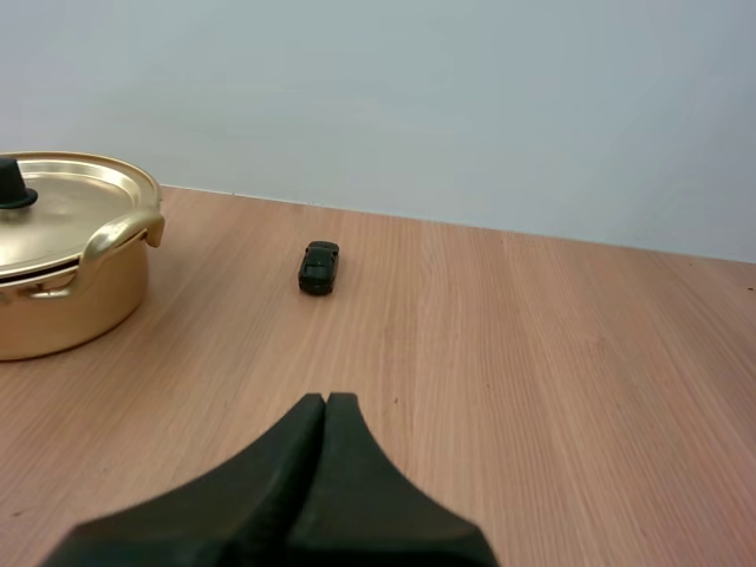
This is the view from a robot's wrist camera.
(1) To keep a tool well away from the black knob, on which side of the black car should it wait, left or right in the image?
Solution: Right
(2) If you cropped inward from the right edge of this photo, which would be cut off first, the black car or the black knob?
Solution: The black car
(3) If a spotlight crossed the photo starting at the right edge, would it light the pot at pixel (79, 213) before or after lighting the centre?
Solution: After
